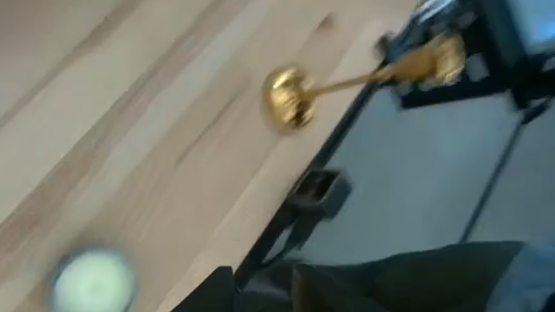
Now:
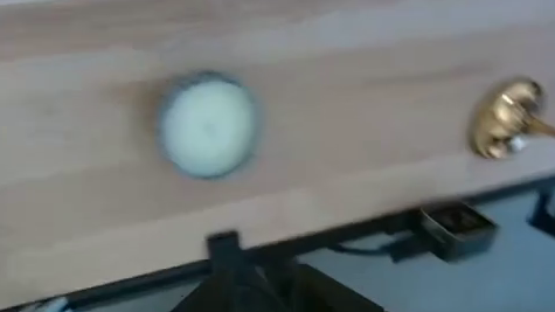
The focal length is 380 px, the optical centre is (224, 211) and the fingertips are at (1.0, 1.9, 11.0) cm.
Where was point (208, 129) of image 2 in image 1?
[96, 289]
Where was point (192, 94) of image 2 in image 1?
[71, 272]
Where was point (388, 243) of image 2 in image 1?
[288, 236]
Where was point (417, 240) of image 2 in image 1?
[304, 219]
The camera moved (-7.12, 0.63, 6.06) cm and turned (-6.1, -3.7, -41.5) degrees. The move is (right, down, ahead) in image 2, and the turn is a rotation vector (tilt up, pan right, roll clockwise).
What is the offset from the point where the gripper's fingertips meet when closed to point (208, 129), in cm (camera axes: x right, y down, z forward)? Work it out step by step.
Same point in image 1: (96, 289)
Lens distortion: small
Corrected for the turn = (96, 289) rotated by (6.1, 3.7, 41.5) degrees = (116, 157)
Disparity in x = 116 − 208 = -92 px
Pixels from centre = 116 − 224 = -108 px
Depth = (focal length × move right − pixels from centre × move ahead) ÷ disparity = (380 × (-7.12) − (-108) × 6.06) ÷ (-92) = (-2705.6 − (-654.48)) ÷ (-92) = -2051.12 ÷ (-92) = 22.3 cm
Right of the camera = (x − centre x) × depth ÷ focal length = (208 − 224) × 22.3 ÷ 380 = -0.9 cm
Down from the camera = (y − centre y) × depth ÷ focal length = (129 − 211) × 22.3 ÷ 380 = -4.8 cm
From the fingertips = (right, down, depth) − fingertips = (-0.9, -4.8, 22.3) − (1.0, 1.9, 11.0) = (-1.9, -6.7, 11.3) cm
Between the fingers? no
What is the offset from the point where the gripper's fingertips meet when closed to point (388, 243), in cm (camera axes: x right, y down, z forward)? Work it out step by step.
Same point in image 1: (288, 236)
Lens distortion: small
Corrected for the turn = (288, 236) rotated by (6.1, 3.7, 41.5) degrees = (292, 244)
Disparity in x = 292 − 388 = -96 px
Pixels from centre = 292 − 224 = 68 px
Depth = (focal length × move right − pixels from centre × move ahead) ÷ disparity = (380 × (-7.12) − 68 × 6.06) ÷ (-96) = (-2705.6 − 412.08) ÷ (-96) = -3117.68 ÷ (-96) = 32.5 cm
Right of the camera = (x − centre x) × depth ÷ focal length = (388 − 224) × 32.5 ÷ 380 = 14.0 cm
Down from the camera = (y − centre y) × depth ÷ focal length = (243 − 211) × 32.5 ÷ 380 = 2.7 cm
From the fingertips = (right, down, depth) − fingertips = (14.0, 2.7, 32.5) − (1.0, 1.9, 11.0) = (13.0, 0.8, 21.5) cm
Between the fingers? no
